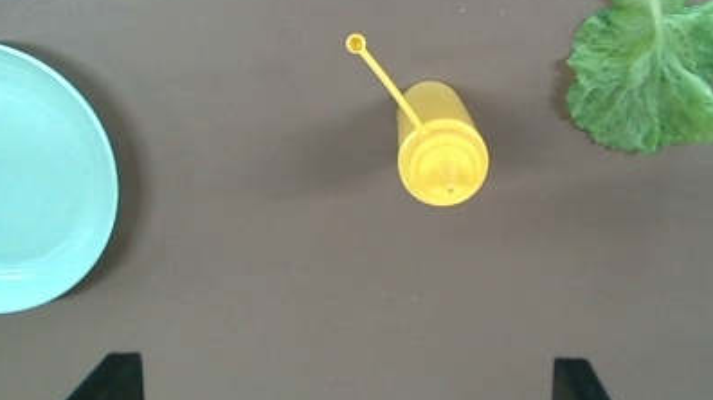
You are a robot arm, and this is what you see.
Input: Say the move that gets the fingers lined up with the yellow squeeze bottle near 442,157.
Output: right: 1.3 in; up: 0.7 in
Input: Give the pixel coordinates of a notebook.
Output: not in view
